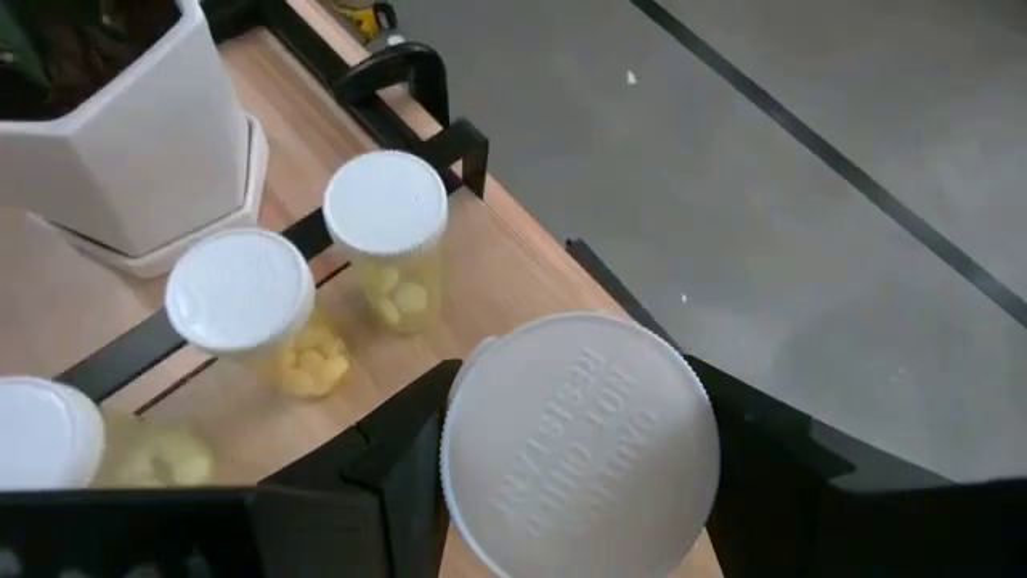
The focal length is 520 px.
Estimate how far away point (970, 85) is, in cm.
171.6
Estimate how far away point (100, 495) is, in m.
0.035
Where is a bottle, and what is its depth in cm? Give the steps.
Location: (387, 203)
Edge pixels: (336, 241), (438, 241)
Size in pixels = 438 - 336 = 102 px
Actual size: about 2.1 cm
Distance from the camera = focal length * actual size / size in pixels = 520 * 2.1 / 102 = 10.7 cm
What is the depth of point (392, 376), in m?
0.156
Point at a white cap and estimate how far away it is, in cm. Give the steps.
Location: (583, 442)
Edge pixels: (442, 445), (718, 445)
Size in pixels = 718 - 442 = 276 px
Actual size: about 4.3 cm
Distance from the camera = focal length * actual size / size in pixels = 520 * 4.3 / 276 = 8.1 cm
